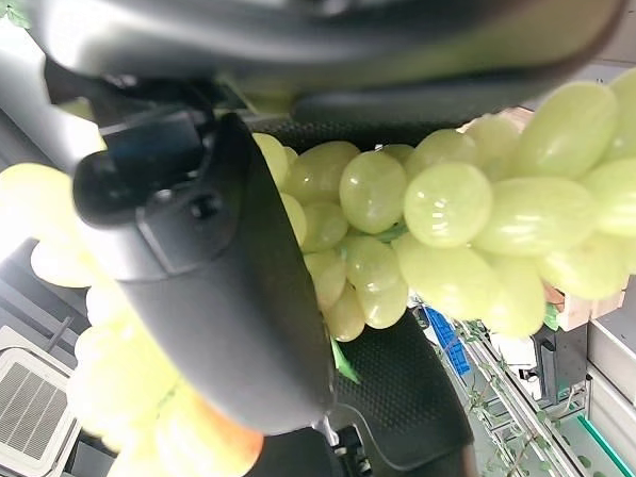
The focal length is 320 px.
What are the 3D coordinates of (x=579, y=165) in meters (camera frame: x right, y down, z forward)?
(0.072, -0.020, 0.090)

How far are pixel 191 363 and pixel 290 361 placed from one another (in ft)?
0.064

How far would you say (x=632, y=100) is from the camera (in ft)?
0.275

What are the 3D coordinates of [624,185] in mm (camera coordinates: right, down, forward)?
(80, -14, 84)

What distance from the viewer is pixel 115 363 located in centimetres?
8.2

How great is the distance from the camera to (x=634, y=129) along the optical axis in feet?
0.274

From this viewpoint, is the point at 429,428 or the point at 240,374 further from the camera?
the point at 429,428

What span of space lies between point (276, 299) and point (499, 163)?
7.9cm

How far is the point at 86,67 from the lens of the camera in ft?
0.153

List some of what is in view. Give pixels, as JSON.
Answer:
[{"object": "grapes", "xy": [441, 206]}]

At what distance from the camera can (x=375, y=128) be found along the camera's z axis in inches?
3.67

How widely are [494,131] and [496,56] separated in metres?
0.056

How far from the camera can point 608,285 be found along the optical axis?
90mm

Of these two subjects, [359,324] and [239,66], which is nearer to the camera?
[239,66]

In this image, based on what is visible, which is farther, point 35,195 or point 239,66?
point 35,195

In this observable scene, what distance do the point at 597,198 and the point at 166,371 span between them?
0.406ft

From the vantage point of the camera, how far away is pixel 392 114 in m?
0.063

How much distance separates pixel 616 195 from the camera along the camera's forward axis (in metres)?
0.085
